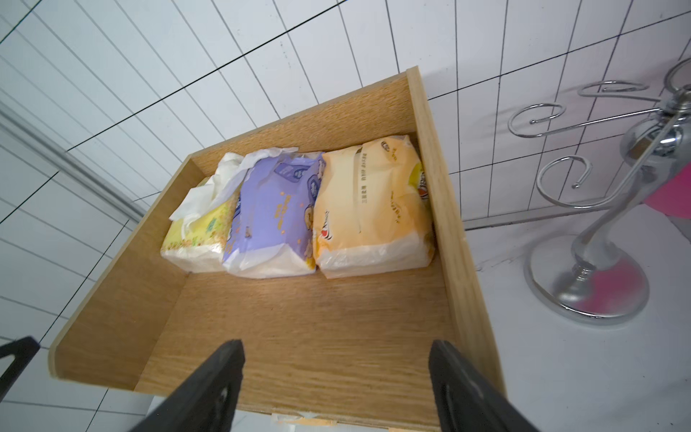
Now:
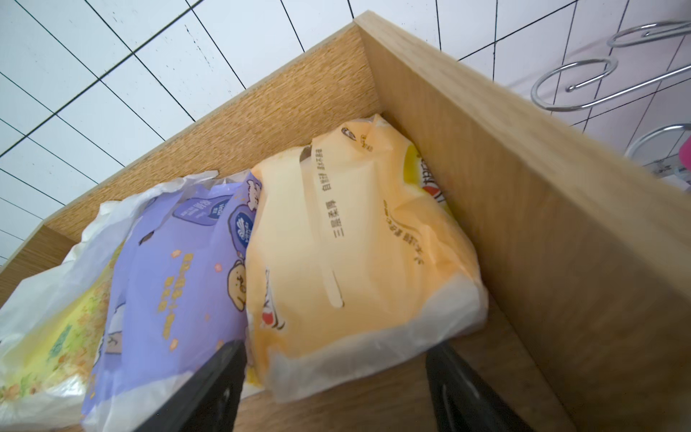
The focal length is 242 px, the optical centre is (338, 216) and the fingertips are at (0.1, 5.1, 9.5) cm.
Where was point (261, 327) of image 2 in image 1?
[319, 237]
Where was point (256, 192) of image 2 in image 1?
[322, 168]
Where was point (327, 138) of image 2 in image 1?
[372, 146]
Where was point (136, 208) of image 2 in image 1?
[255, 163]
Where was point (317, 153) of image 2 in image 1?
[363, 156]
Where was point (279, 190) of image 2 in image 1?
[339, 174]
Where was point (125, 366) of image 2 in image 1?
[253, 239]
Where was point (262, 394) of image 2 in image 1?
[310, 275]
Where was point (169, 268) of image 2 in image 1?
[278, 200]
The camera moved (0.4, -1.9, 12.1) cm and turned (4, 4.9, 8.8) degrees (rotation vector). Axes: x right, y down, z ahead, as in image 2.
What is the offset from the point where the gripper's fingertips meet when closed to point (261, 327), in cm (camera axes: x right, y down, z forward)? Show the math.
Match in image 1: (319, 237)
Lens distortion: small, but non-square pixels can throw off triangulation
Depth by eye ≈ 10.1 cm
Right of the camera ≈ -3.2 cm
Down from the camera ≈ 4.3 cm
Offset = (right, down, depth) - fingertips = (-3.2, 4.3, 10.1) - (0.1, 5.1, 9.5) = (-3.3, -0.8, 0.6) cm
Would the fingertips close on that exact spot? maybe
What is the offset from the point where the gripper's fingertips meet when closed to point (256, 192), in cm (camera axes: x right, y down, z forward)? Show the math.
Match in image 1: (322, 168)
Lens distortion: small
Without the rotation = (322, 168) rotated by (-4, -4.9, -8.8) degrees = (296, 189)
Parallax in x = 296 - 256 = 40 px
Pixels from centre = 296 - 338 = -42 px
Depth = (focal length * move right - pixels from centre * move ahead) / parallax = (242 * 0.4 - (-42) * 12.1) / 40 = (96.8 - (-508.2)) / 40 = 605 / 40 = 15.1 cm
Right of the camera ≈ -5.1 cm
Down from the camera ≈ -1.3 cm
Offset = (right, down, depth) - fingertips = (-5.1, -1.3, 15.1) - (0.1, 5.1, 9.5) = (-5.2, -6.4, 5.6) cm
Would the fingertips close on that exact spot? no
